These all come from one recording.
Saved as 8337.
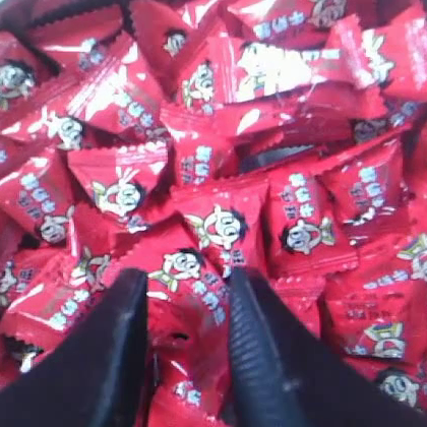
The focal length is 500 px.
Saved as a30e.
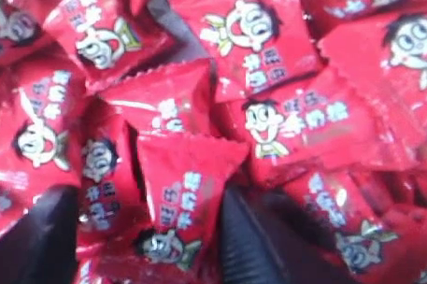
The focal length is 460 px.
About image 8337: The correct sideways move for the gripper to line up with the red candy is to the left.
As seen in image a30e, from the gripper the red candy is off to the left.
